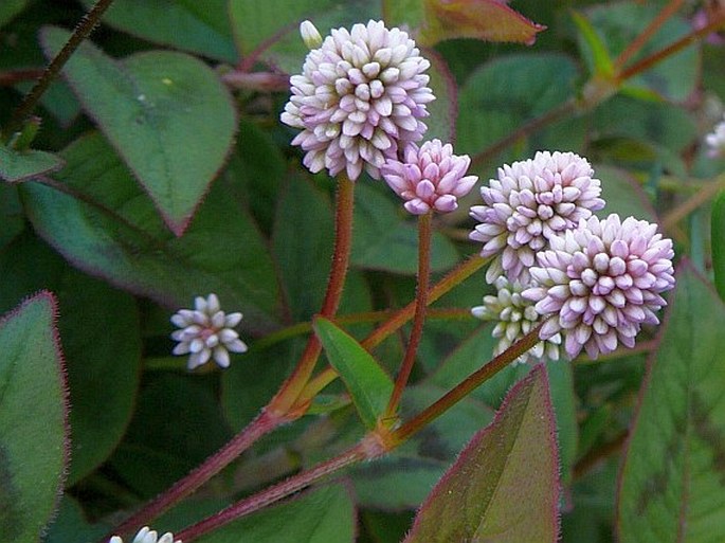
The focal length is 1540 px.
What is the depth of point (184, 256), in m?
0.121
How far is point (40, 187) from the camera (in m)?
0.117
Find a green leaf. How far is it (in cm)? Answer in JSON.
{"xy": [146, 241], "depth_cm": 11.9}
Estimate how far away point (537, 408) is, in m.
0.096
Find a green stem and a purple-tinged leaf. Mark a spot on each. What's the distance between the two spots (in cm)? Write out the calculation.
Green stem: pixel (328, 302), depth ~ 10.7 cm
Purple-tinged leaf: pixel (156, 119), depth ~ 11.7 cm
Gap across the image ~ 1.9 cm
Depth gap = 11.7 - 10.7 = 1.0 cm
Total distance = sqrt(gap across the image**2 + depth gap**2) = sqrt(1.9**2 + 1.0**2) = 2.1 cm
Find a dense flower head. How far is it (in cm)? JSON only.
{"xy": [359, 97], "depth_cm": 10.0}
